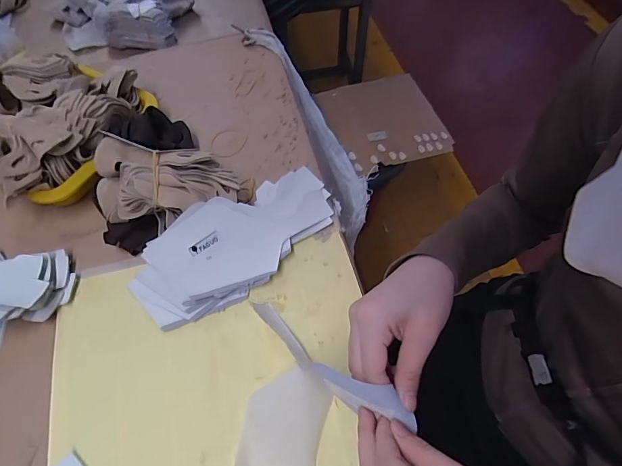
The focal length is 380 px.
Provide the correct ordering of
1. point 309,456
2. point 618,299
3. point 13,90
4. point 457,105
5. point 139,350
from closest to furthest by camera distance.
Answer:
point 618,299
point 309,456
point 139,350
point 13,90
point 457,105

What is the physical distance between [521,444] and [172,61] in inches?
26.76

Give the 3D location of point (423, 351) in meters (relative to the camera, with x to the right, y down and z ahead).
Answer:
(0.083, 0.088, 0.279)

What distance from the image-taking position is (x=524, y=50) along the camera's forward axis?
5.701ft

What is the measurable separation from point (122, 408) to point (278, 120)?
1.261ft

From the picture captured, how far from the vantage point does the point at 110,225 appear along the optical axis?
1.373 feet

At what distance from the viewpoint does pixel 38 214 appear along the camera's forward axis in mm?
451

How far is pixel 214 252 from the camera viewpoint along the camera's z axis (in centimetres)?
39.6

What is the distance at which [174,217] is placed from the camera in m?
0.400

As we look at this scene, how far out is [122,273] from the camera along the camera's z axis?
0.418m

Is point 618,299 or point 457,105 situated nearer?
point 618,299

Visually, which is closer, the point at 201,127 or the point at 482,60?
the point at 201,127

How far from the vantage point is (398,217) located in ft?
4.567

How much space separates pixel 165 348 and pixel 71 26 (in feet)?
2.160

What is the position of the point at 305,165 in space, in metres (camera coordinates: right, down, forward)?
(-0.007, -0.085, 0.479)

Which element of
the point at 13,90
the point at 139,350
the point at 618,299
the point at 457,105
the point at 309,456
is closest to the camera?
the point at 618,299

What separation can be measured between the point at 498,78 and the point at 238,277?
1.743 meters

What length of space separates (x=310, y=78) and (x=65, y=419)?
144.7cm

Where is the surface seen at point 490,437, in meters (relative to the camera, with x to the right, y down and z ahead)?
(0.228, 0.260, 0.480)

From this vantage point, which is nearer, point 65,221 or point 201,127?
point 65,221

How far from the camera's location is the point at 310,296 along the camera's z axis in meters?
0.403

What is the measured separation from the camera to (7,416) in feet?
1.146

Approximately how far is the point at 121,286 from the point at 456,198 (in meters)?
1.280
